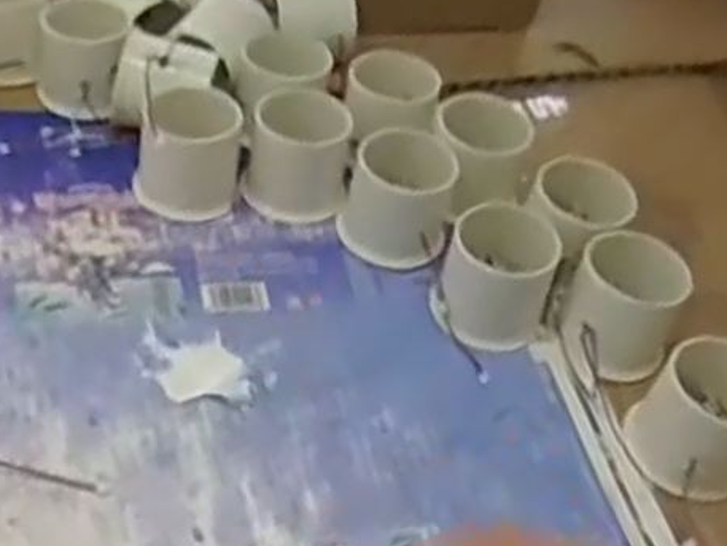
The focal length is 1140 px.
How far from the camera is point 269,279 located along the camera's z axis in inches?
22.47

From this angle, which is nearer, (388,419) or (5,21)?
(388,419)

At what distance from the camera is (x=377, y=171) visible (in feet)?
1.938

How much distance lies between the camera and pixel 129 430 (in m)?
0.496

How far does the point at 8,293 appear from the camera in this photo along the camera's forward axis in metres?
0.533

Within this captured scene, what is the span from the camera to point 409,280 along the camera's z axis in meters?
0.588

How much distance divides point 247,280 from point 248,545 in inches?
5.86

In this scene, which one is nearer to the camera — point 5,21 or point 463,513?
point 463,513

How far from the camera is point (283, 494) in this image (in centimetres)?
48.5

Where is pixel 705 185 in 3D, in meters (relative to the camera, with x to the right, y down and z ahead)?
(0.195, -0.051, 0.679)

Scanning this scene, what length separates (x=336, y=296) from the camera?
0.573 m

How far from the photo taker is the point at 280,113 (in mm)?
612

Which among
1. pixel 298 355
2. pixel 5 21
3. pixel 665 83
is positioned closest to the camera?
pixel 298 355

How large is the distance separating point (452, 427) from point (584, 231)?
12.2 centimetres

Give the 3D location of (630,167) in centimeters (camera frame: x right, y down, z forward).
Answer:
(15.9, -6.4, 70.7)

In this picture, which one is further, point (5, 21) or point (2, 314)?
point (5, 21)

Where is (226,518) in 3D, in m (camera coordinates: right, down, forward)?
(-0.058, 0.102, 0.470)

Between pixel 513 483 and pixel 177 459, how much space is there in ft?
0.482

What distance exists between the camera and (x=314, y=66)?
631 millimetres

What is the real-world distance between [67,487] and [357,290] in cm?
18.1

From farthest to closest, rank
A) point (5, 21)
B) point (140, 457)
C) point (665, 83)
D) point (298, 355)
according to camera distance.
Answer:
point (665, 83) → point (5, 21) → point (298, 355) → point (140, 457)

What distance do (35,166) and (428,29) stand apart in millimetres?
265

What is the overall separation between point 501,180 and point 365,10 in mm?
170
